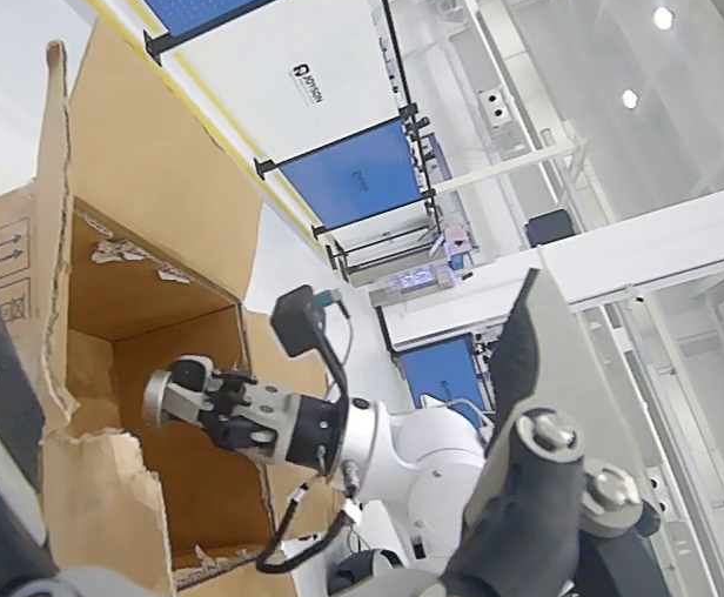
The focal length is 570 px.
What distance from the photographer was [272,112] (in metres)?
3.146

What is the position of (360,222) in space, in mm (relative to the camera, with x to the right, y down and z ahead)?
(-13, -661, 4923)

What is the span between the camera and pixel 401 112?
3.440 meters

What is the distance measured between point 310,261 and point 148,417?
168.63 inches

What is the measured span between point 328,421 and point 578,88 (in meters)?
8.751

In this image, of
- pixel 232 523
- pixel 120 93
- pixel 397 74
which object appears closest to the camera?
pixel 120 93

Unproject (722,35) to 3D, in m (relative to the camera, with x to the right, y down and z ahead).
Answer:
(4.267, -3.131, 7.093)

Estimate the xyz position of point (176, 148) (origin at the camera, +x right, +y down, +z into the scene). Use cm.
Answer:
(-14.7, -12.1, 43.0)

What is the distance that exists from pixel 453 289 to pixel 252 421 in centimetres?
658.2

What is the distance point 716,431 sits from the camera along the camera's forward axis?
7.914m

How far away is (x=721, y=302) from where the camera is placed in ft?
26.662

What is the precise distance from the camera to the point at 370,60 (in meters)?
2.911

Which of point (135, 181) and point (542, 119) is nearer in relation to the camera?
point (135, 181)

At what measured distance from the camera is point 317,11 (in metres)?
2.499

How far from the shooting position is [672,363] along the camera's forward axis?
8132 mm

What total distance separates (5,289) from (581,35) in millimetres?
9270

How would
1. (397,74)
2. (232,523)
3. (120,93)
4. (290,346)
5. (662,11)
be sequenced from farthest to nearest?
(662,11) → (397,74) → (232,523) → (290,346) → (120,93)

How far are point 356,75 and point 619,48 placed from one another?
20.907 ft

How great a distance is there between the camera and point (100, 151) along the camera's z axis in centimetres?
34.1

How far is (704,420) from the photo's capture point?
7.914m

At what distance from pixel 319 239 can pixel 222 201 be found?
4494 millimetres

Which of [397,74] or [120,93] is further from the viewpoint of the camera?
[397,74]
